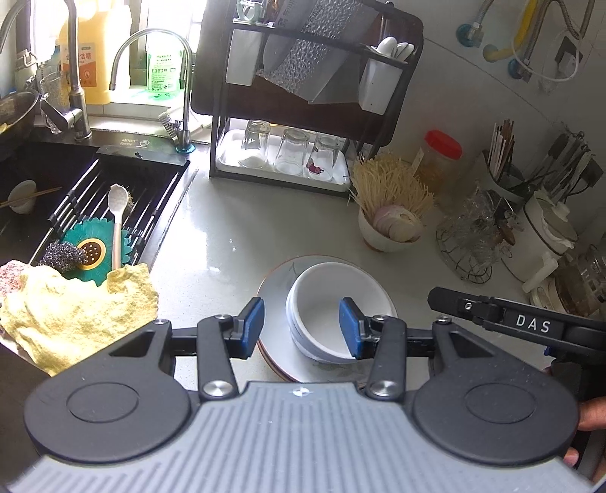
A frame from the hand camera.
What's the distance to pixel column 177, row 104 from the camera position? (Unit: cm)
approx. 59.4 centimeters

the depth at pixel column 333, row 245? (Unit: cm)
approx. 48.7 centimeters

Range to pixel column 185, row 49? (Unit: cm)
approx. 40.4 centimeters

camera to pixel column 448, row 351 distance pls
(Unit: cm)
approx. 7.4 centimeters

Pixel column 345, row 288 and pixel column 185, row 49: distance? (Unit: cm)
approx. 49.6 centimeters

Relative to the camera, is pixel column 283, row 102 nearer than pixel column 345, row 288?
no

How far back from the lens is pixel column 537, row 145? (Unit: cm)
approx. 56.9 centimeters

